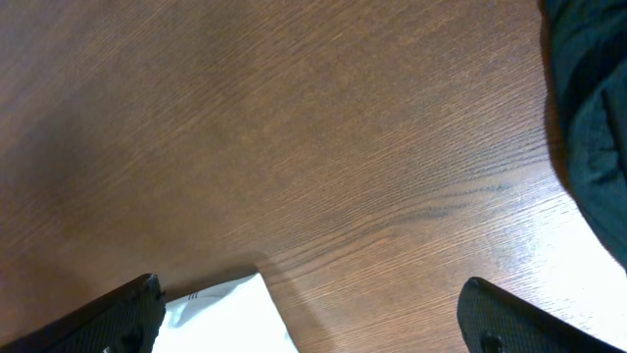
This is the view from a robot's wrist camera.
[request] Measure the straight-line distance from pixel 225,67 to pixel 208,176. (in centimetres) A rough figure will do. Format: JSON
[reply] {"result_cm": 11}
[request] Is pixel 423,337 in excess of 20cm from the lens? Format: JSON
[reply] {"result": true}
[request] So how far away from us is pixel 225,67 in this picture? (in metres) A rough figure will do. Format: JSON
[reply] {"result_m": 0.28}
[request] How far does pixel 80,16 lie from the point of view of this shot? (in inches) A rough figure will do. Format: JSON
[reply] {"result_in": 12}
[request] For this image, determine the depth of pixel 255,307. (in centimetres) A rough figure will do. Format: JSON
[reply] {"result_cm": 33}
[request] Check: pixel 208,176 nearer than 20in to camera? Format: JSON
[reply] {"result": true}
